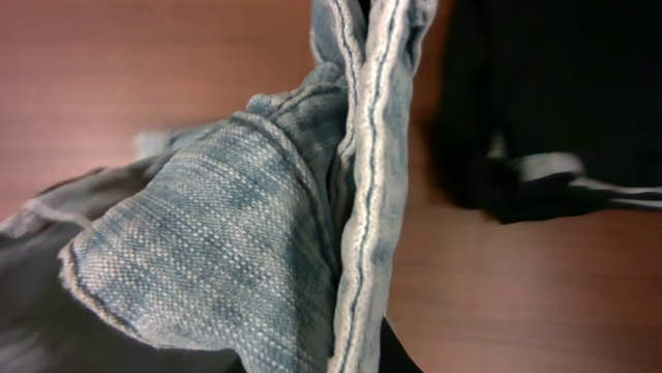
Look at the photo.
Input: i need the depth for pixel (147, 26)
Give it in centimeters. Answer in JSON.
Output: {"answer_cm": 38.5}
Input: What's the z-distance of pixel (456, 336) from the camera? Give it in centimeters. Answer in JSON.
Output: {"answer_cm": 35.0}
Input: Between pixel (456, 336) and pixel (642, 236), what's the distance? Give it in centimeters. Answer in JSON.
Output: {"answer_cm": 23.1}
Input: What is the direct line distance between pixel (80, 128) and pixel (523, 151)? Give it in centimeters. Answer in JSON.
Output: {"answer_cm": 47.1}
